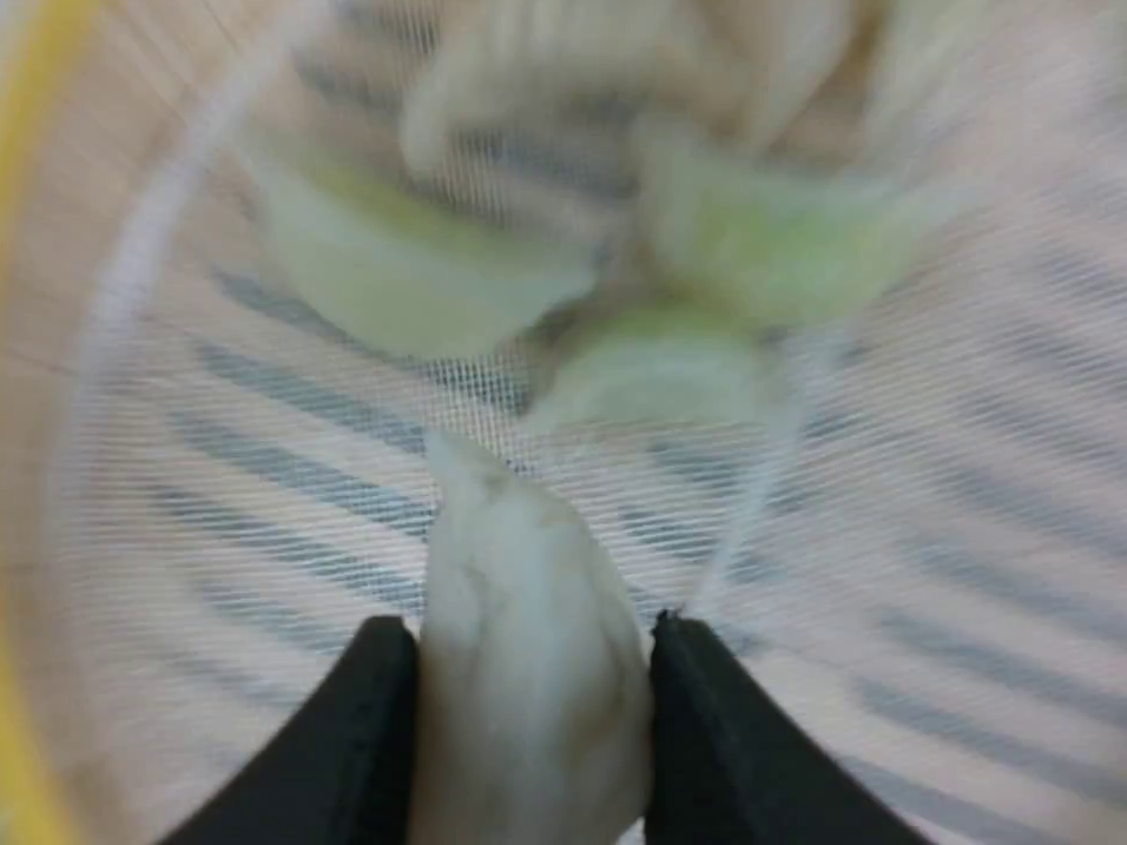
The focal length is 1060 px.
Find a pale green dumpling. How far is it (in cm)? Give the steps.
Position in the image: (784, 242)
Edges: (640, 205), (905, 272)
Apparent size = √((905 − 640)² + (272 − 205)²) = 273 px
Actual size ≈ 4.6 cm
Depth = focal length × actual size ÷ apparent size = 1060 × 4.6 ÷ 273 = 17.9 cm
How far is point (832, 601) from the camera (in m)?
0.181
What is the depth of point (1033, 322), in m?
0.180
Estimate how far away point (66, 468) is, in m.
0.166
